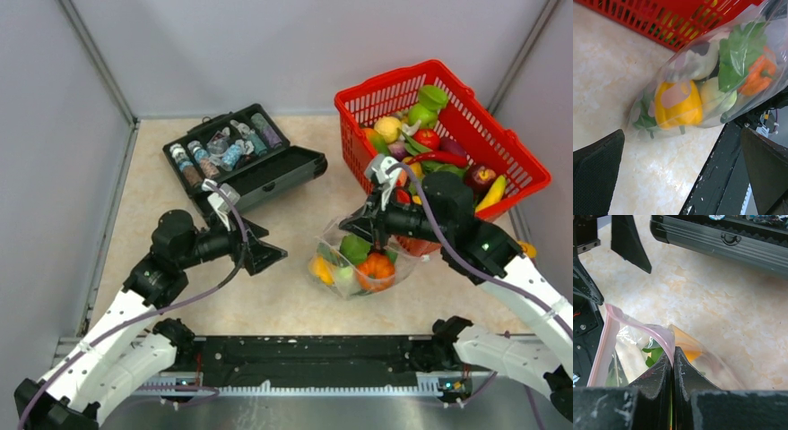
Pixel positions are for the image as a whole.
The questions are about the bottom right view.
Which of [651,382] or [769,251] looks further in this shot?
[769,251]

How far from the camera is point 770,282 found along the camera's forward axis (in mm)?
466

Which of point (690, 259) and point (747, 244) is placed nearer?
point (747, 244)

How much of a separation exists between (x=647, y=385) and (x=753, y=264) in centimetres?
29.6

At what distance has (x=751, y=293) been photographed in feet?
1.52

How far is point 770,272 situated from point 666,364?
0.27m

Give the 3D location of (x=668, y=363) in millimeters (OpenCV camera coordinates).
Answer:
(-7, 23, 108)

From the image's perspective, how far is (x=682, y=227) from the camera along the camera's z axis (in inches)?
13.53

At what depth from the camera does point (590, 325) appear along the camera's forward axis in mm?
504

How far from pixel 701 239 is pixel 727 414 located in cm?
34.5

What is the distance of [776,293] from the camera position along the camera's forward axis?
453 mm

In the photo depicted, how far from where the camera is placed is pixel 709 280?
1.637 feet

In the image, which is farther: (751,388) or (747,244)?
(751,388)

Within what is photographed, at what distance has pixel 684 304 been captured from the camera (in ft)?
1.59

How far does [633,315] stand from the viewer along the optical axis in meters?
0.50

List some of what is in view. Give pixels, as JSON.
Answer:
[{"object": "pinkish zipper strip", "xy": [641, 328]}]

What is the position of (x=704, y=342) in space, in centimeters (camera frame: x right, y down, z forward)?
(5.4, 4.6, 44.1)

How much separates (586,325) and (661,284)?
8.90 inches
